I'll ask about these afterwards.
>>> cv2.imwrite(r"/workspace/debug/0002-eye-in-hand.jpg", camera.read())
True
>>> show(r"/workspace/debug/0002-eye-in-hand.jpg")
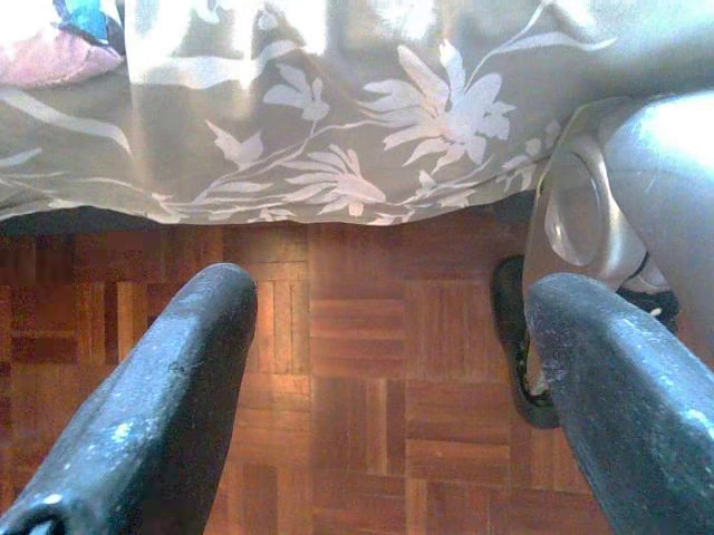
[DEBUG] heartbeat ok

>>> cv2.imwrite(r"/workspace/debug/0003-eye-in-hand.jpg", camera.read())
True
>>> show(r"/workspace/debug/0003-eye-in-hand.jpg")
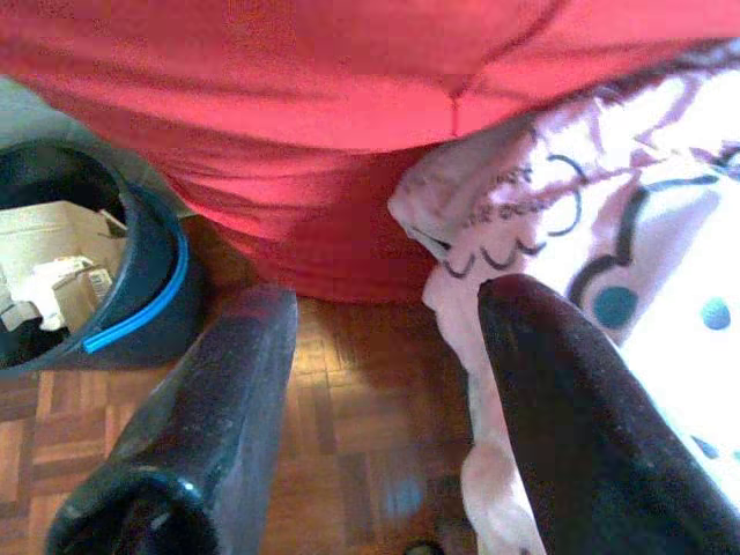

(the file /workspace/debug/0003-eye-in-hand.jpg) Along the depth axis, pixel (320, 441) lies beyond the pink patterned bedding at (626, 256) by 45.7 cm.
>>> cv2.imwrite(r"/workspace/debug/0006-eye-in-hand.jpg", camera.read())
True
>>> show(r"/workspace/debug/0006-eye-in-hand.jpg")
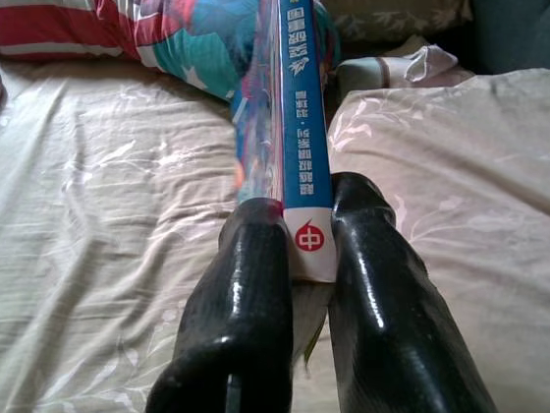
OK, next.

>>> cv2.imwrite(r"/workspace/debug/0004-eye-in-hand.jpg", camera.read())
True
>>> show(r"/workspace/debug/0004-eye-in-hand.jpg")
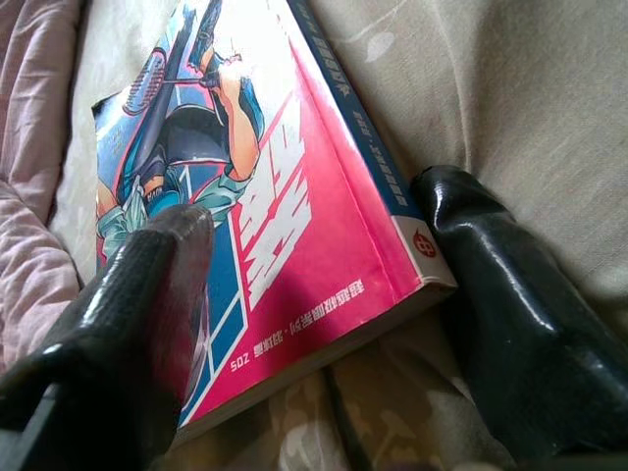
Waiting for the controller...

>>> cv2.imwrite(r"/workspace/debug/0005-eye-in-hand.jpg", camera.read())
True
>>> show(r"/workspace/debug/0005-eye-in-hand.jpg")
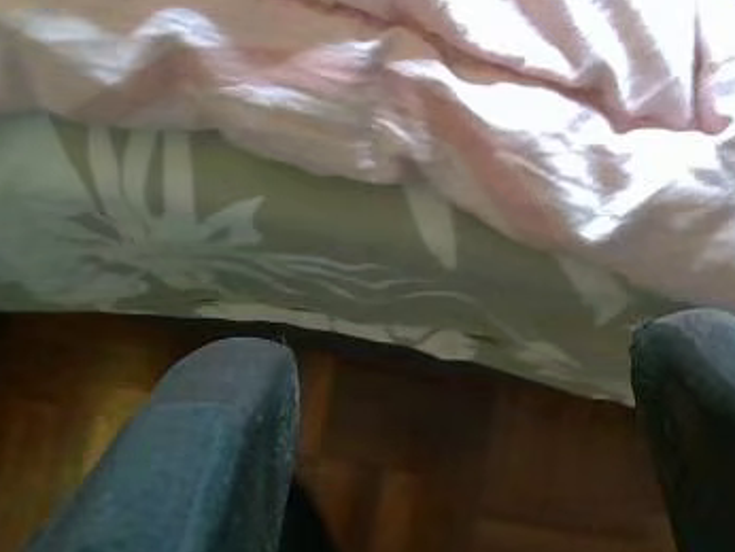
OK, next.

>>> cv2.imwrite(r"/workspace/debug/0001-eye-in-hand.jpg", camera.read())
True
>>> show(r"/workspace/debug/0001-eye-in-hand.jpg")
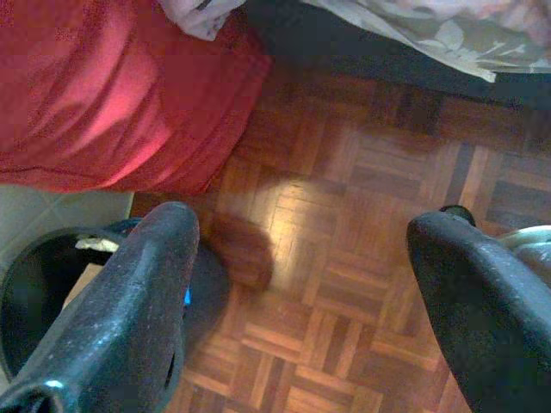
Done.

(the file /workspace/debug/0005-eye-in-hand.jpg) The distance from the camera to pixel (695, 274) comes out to 27.5 cm.
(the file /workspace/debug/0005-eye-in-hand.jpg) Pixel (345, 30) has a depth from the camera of 24.8 cm.
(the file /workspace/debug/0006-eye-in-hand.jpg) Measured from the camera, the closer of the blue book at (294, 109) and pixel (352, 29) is the blue book at (294, 109).
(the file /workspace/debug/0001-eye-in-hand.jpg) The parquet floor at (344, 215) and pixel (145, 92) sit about 41.9 cm from each other.
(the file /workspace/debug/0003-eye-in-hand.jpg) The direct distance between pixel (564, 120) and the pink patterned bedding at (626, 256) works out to 10.2 cm.
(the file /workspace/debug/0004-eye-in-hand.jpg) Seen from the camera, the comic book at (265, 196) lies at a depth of 12.4 cm.
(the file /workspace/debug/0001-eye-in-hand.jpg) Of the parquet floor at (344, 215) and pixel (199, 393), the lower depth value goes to the parquet floor at (344, 215).
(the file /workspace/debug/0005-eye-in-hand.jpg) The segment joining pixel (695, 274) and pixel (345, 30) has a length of 13.7 cm.
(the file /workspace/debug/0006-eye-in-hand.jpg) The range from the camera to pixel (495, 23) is 74.3 cm.
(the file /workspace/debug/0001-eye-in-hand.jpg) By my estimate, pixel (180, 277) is 8.3 cm from the camera.
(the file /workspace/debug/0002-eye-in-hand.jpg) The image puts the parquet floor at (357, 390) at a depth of 65.0 cm.
